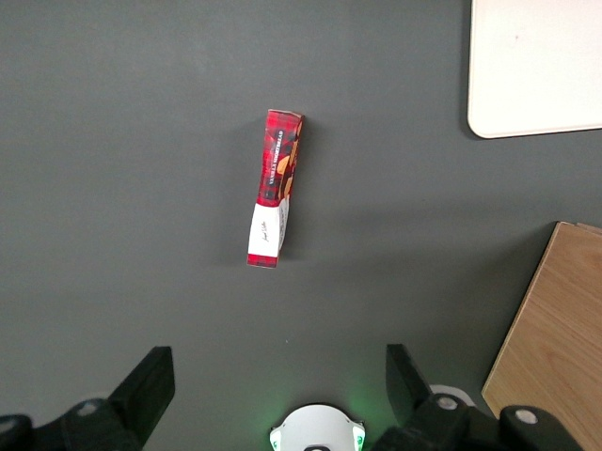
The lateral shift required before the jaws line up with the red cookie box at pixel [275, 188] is 2.4 centimeters to the left.
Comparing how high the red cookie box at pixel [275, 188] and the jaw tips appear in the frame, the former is higher.
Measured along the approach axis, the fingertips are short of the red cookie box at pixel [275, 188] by 33.3 centimeters.
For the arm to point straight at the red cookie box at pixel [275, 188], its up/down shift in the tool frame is 5.4 centimeters up.
